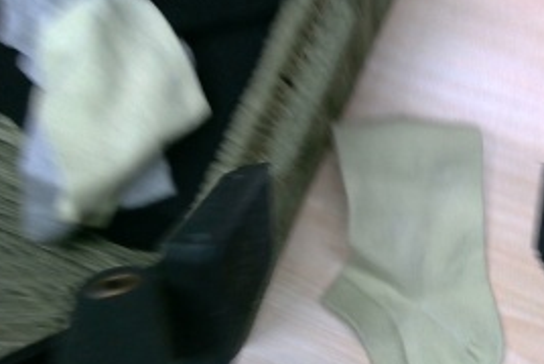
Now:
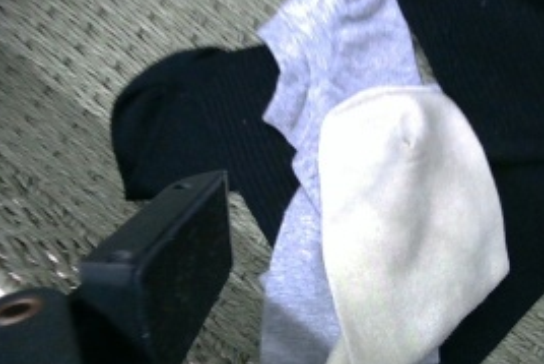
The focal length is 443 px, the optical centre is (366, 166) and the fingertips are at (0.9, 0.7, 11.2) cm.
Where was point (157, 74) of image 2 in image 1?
out of view
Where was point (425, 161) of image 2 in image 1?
[108, 30]
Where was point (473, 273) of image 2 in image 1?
[166, 106]
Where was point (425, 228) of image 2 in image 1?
[116, 77]
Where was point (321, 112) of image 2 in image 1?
[46, 27]
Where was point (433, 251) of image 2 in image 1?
[125, 92]
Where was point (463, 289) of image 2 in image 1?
[157, 117]
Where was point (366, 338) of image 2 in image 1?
[75, 159]
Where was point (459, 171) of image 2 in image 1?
[142, 35]
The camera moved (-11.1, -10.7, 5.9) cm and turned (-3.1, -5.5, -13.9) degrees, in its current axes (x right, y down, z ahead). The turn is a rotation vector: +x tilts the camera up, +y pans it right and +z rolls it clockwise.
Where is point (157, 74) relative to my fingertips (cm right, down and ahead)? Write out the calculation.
Match in image 1: out of view, so can't triangulate
Depth by eye ≈ 21.7 cm
Right of the camera = (x − centre x) × depth ÷ focal length = (157 − 366) × 21.7 ÷ 443 = -10.2 cm
Down from the camera = (y − centre y) × depth ÷ focal length = (74 − 166) × 21.7 ÷ 443 = -4.5 cm
Offset = (right, down, depth) − fingertips = (-10.2, -4.5, 21.7) − (0.9, 0.7, 11.2) = (-11.1, -5.2, 10.5) cm
Is that point where the fingertips would close? no
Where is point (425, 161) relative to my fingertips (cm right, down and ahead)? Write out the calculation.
Match in image 1: (108, 30)
Lens distortion: small
With the camera's turn undone = (108, 30) rotated by (3.1, 5.5, 13.9) degrees = (198, -42)
Disparity in x = 198 − 425 = -227 px
Pixels from centre = 198 − 366 = -168 px
Depth = (focal length × move right − pixels from centre × move ahead) ÷ disparity = (443 × (-11.1) − (-168) × 5.9) ÷ (-227) = (-4917.3 − (-991.2)) ÷ (-227) = -3926.1 ÷ (-227) = 17.3 cm
Right of the camera = (x − centre x) × depth ÷ focal length = (425 − 366) × 17.3 ÷ 443 = 2.3 cm
Down from the camera = (y − centre y) × depth ÷ focal length = (161 − 166) × 17.3 ÷ 443 = -0.2 cm
Offset = (right, down, depth) − fingertips = (2.3, -0.2, 17.3) − (0.9, 0.7, 11.2) = (1.4, -0.9, 6.1) cm
Is that point where the fingertips would close? no
